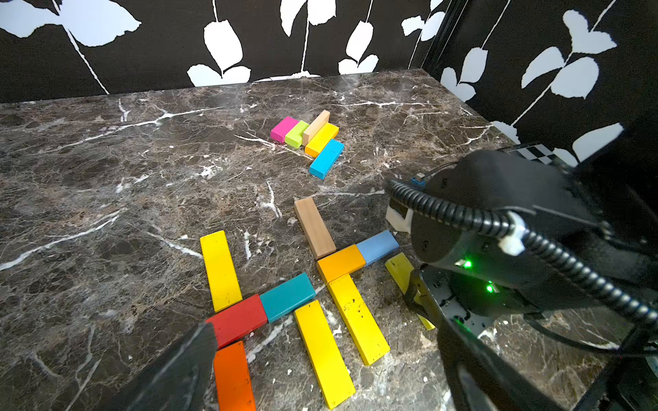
### How far should I advance the hand so its fingertips are level with the red block at pixel <238, 320>?
4.0in.

### How far must I translate sideways so my jaws align with the red block at pixel <238, 320>?
Left 3.5in.

